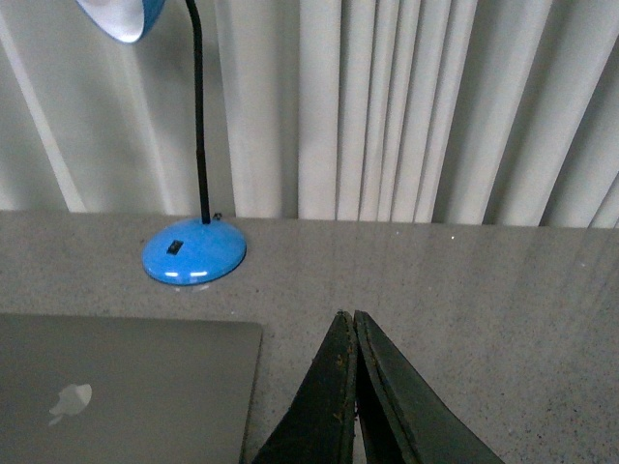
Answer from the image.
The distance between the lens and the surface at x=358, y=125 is 517 millimeters.
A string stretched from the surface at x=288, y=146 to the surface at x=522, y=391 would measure 426 millimeters.
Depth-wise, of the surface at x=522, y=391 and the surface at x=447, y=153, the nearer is the surface at x=522, y=391.
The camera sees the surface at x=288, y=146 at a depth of 578 millimeters.
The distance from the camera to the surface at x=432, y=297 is 464 millimeters.
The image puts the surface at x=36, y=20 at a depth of 467 millimeters.
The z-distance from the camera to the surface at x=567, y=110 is 497 millimeters.
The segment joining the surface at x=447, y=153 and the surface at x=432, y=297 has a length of 233 millimeters.
